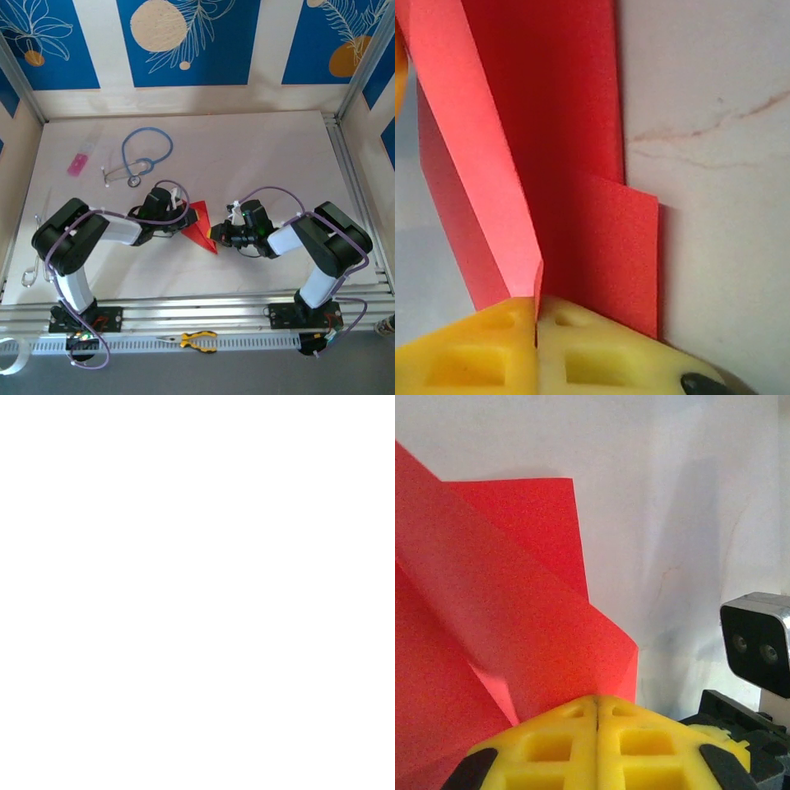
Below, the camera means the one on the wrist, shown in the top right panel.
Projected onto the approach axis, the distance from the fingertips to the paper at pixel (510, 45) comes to 2.2 centimetres.
